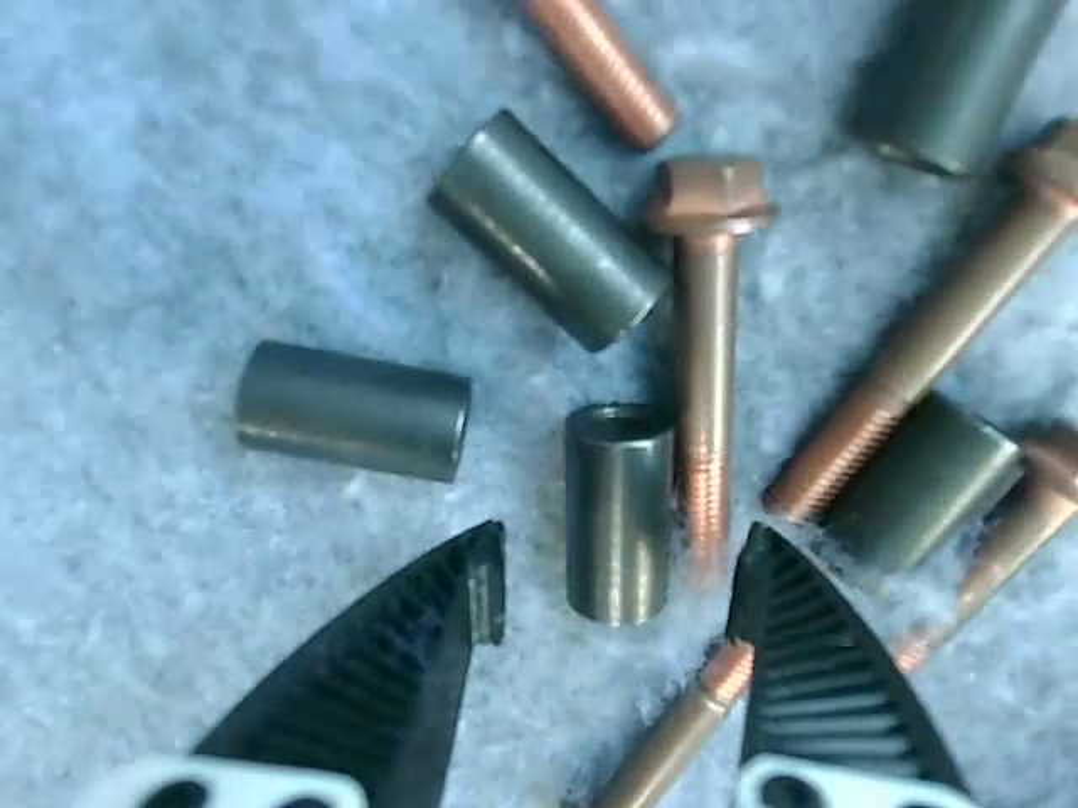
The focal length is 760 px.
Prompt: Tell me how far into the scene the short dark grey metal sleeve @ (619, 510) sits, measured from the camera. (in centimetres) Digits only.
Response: 12.1

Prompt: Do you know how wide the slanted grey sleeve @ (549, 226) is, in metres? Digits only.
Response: 0.016

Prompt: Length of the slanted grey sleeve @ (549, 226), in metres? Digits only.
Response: 0.034

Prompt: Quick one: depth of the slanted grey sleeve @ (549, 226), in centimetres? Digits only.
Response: 10.6

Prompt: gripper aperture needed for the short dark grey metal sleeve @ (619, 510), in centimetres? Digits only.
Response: 1.8

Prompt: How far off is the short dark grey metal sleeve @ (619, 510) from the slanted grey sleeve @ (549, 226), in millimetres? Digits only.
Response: 46

